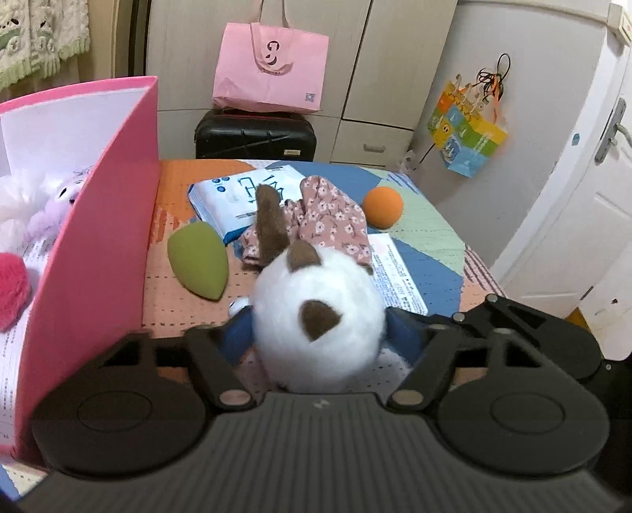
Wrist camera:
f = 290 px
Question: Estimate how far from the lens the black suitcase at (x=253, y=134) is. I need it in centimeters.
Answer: The camera is 75.0cm from the black suitcase at (x=253, y=134).

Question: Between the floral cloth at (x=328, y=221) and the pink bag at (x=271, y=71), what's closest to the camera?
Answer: The floral cloth, it seems.

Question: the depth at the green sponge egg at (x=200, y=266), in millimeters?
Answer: The green sponge egg at (x=200, y=266) sits about 174mm away.

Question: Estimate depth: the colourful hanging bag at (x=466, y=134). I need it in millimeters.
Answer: Roughly 718mm from the viewpoint.

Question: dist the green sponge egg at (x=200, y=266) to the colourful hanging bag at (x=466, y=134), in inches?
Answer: About 31.6in, straight-line.

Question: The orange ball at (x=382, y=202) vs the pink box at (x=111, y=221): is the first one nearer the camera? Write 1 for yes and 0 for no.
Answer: 0

